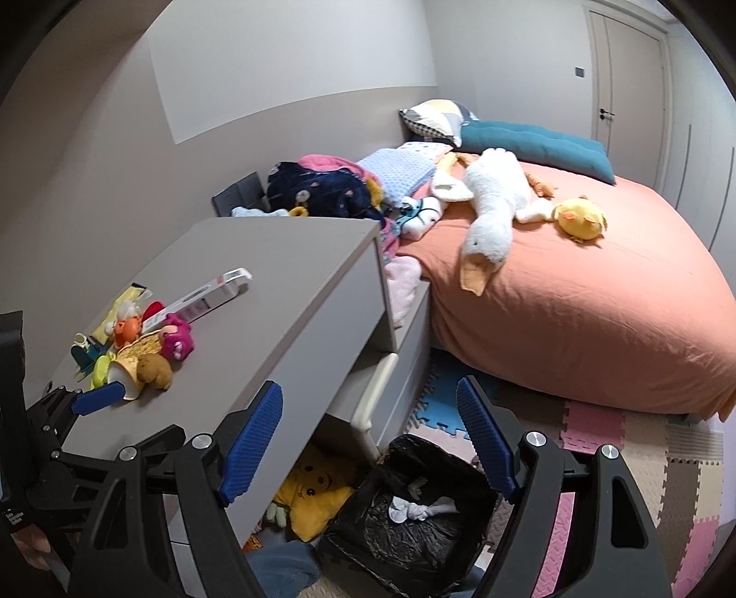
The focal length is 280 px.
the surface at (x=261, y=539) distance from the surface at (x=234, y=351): 0.790 m
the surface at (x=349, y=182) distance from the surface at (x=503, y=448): 0.666 m
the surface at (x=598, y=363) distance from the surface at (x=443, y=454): 0.565 m
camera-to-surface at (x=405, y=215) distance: 0.853 m
